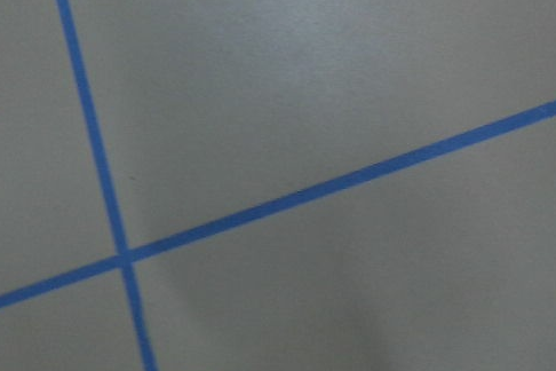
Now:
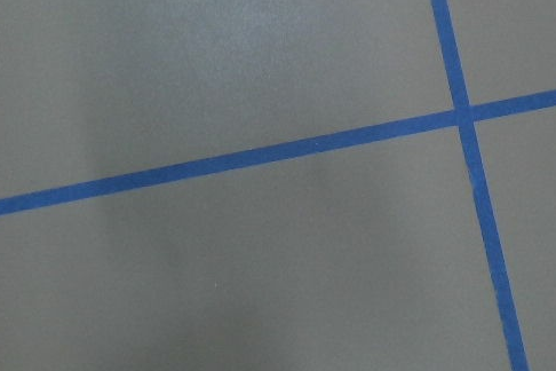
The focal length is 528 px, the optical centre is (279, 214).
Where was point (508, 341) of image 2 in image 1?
out of view
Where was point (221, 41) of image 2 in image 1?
[441, 34]
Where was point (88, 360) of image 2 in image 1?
[373, 327]
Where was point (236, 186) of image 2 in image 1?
[479, 157]
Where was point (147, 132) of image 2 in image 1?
[389, 123]
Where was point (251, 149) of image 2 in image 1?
[486, 123]
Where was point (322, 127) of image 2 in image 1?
[550, 92]
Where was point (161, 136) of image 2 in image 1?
[403, 125]
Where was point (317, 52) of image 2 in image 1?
[532, 26]
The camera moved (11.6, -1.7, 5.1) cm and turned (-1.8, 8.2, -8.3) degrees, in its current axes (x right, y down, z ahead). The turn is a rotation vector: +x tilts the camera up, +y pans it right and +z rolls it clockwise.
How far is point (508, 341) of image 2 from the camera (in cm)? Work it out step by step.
Same point in image 1: out of view, so can't triangulate
Depth by eye ≈ 31.7 cm
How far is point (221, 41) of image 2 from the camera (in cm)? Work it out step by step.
Same point in image 1: (441, 34)
Lens distortion: small
With the camera's turn undone = (441, 34) rotated by (1.8, -8.2, 8.3) degrees = (387, 42)
Parallax in x = 387 − 221 = 166 px
Pixels from centre = 387 − 279 = 108 px
Depth = (focal length × move right − pixels from centre × move ahead) / parallax = (528 × 11.6 − 108 × 5.1) / 166 = (6124.8 − 550.8) / 166 = 5574 / 166 = 33.6 cm
